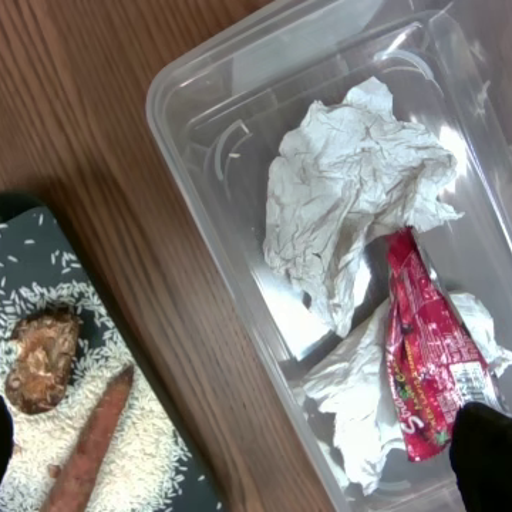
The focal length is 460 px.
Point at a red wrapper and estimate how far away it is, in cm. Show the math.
Pixel: (435, 363)
Endpoints: (385, 352), (467, 331)
Size in pixels = sqrt((467 - 385)**2 + (352 - 331)**2) = 85 px
Actual size ~ 4.8 cm
Depth = focal length * actual size / size in pixels = 460 * 4.8 / 85 = 26.0 cm
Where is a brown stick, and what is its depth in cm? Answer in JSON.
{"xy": [76, 484], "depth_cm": 28.7}
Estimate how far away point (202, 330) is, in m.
0.307
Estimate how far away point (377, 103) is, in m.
0.277
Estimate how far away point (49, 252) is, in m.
0.293
